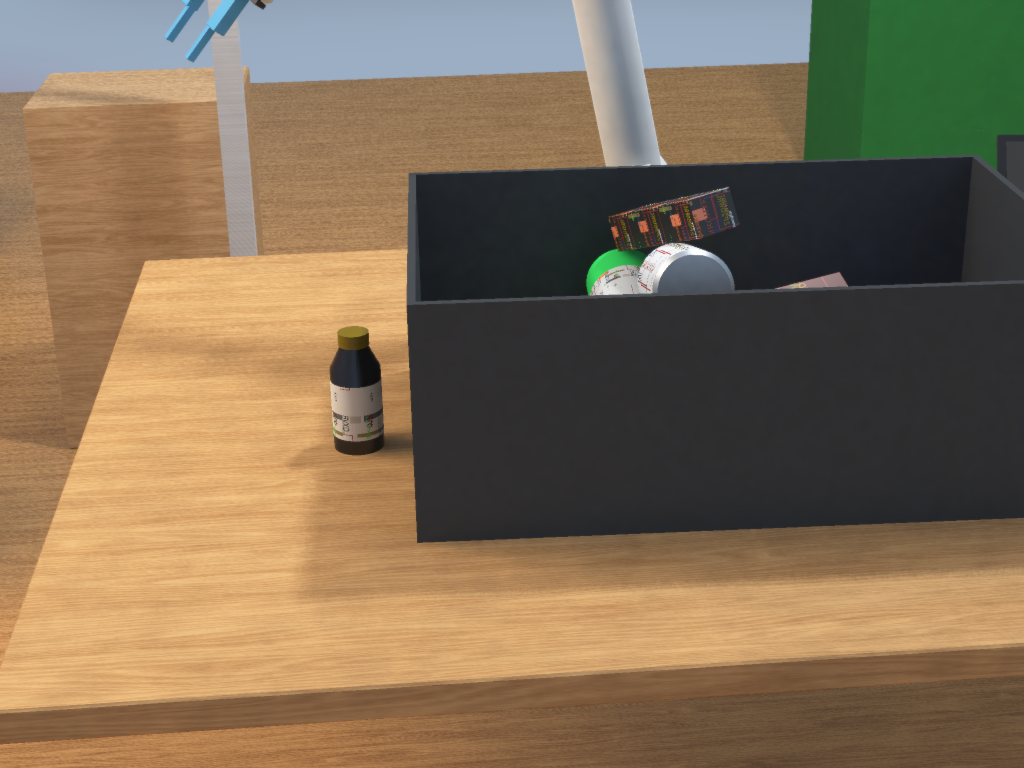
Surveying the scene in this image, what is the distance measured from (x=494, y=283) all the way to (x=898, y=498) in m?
0.52

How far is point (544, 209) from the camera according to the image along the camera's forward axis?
1730mm

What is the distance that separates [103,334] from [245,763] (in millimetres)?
1098

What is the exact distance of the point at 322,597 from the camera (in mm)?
1349

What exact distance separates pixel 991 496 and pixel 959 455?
0.171ft

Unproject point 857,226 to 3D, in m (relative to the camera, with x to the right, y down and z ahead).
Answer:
(0.368, -0.168, 1.756)

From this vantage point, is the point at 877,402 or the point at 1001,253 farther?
the point at 1001,253

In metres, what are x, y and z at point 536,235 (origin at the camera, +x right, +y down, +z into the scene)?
(0.026, -0.157, 1.741)

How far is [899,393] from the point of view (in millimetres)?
1401

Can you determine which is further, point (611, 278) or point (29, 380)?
point (29, 380)

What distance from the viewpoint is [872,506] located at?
1.44 metres

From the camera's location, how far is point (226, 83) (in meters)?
2.75

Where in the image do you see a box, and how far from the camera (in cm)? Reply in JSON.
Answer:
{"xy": [675, 220], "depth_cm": 155.5}

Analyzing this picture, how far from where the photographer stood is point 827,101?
4.50 metres

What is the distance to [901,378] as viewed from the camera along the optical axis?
1396 mm

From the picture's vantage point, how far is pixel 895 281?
1.78m

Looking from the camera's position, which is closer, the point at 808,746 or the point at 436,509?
the point at 436,509

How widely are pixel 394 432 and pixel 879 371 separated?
50.1 cm
